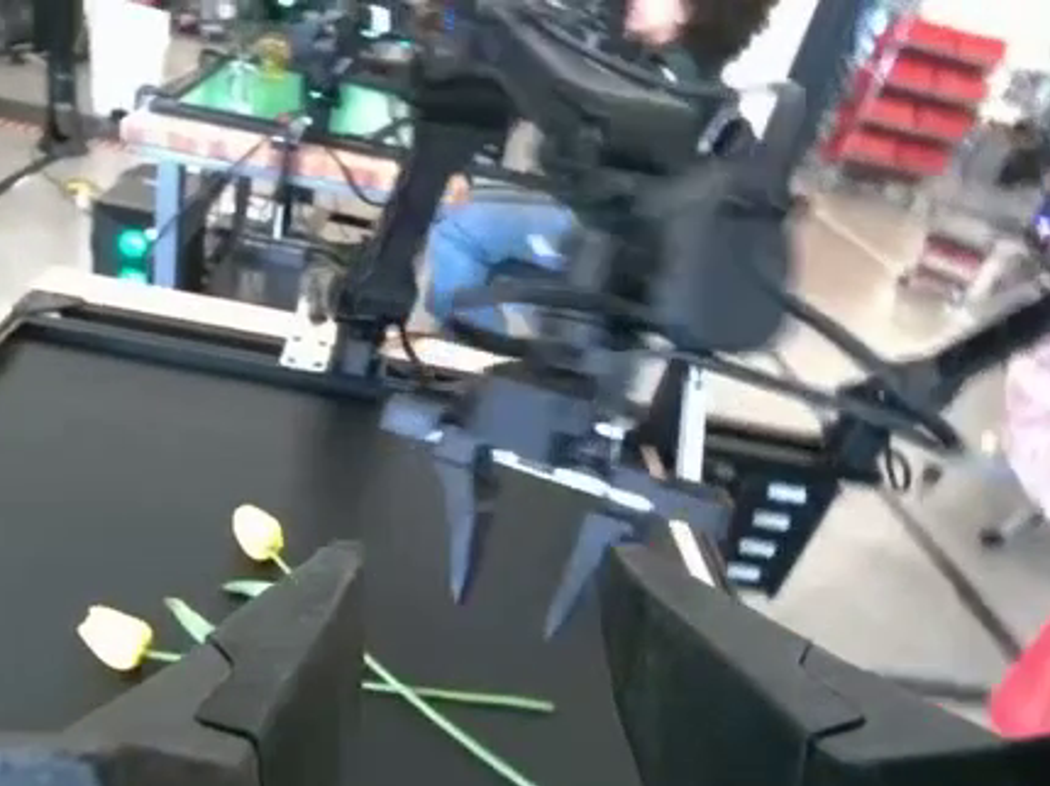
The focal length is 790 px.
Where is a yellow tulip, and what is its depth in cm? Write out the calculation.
Pixel: (113, 633)
Endpoints: (83, 622), (147, 654)
Size in pixels = √((147 − 83)² + (654 − 622)²) = 72 px
Actual size ≈ 4.5 cm
Distance = focal length × actual size ÷ size in pixels = 790 × 4.5 ÷ 72 = 49.4 cm
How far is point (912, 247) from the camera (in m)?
5.06
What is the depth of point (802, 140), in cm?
70.4
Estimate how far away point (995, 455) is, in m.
2.90
